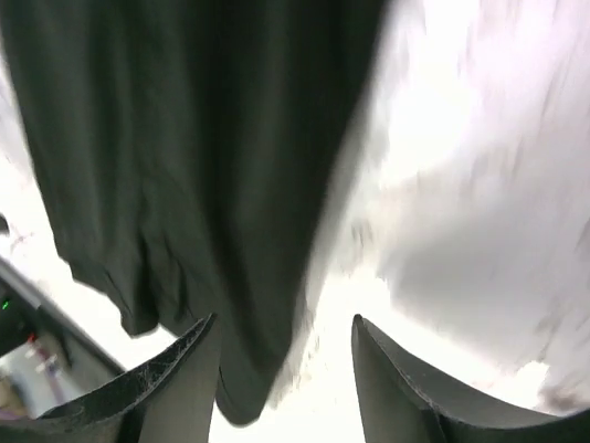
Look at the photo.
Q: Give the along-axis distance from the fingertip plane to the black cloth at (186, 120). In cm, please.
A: 6.4 centimeters
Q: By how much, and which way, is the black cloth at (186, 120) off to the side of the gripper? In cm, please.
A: left: 3.6 centimeters
